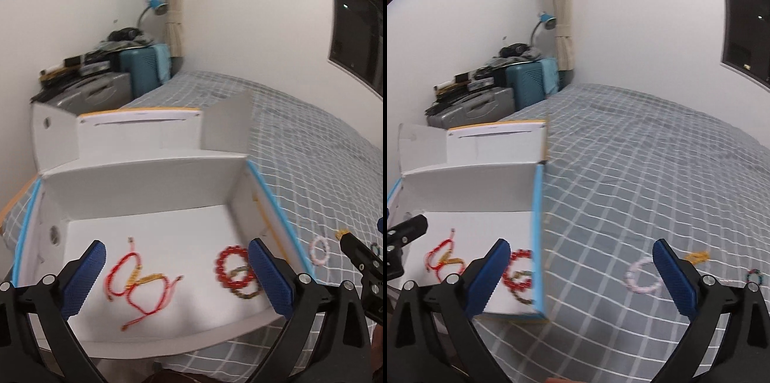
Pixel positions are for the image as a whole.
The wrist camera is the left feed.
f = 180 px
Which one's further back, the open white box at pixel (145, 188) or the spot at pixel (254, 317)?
open white box at pixel (145, 188)
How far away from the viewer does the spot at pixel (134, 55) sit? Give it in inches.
27
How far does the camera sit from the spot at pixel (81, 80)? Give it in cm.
57
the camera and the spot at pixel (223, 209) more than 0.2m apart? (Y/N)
Y
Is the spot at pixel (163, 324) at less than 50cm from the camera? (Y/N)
Y
